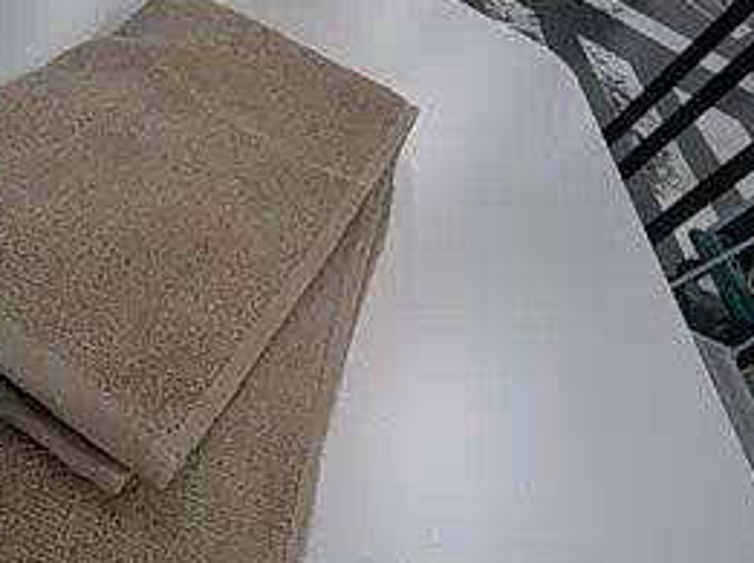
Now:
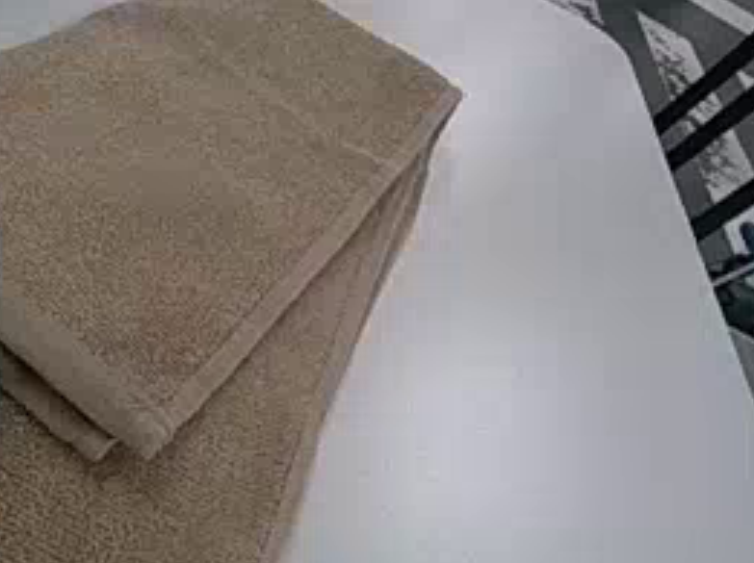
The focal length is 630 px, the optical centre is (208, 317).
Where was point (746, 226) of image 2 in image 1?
[694, 232]
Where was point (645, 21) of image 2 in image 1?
[587, 44]
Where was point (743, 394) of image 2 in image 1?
[699, 381]
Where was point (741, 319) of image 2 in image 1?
[697, 320]
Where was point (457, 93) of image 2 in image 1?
[415, 111]
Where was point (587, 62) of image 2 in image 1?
[535, 82]
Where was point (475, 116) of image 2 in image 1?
[435, 136]
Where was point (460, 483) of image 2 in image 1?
[447, 474]
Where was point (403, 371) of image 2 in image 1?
[386, 372]
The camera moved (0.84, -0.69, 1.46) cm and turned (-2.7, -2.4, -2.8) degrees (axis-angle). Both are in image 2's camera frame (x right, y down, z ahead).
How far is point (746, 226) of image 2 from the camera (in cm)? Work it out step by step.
In image 1: (694, 232)
Lens distortion: small
Corrected for the turn = (694, 232) rotated by (2.7, 2.4, 2.8) degrees = (746, 224)
Shift in y = 224 - 226 = -2 px, too small to triangulate
Depth ≈ 219.8 cm
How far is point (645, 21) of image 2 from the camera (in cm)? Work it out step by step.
In image 1: (587, 44)
Lens distortion: small
Corrected for the turn = (587, 44) rotated by (2.7, 2.4, 2.8) degrees = (647, 20)
Shift in x = 647 - 645 = 2 px, too small to triangulate
Depth ≈ 342.8 cm
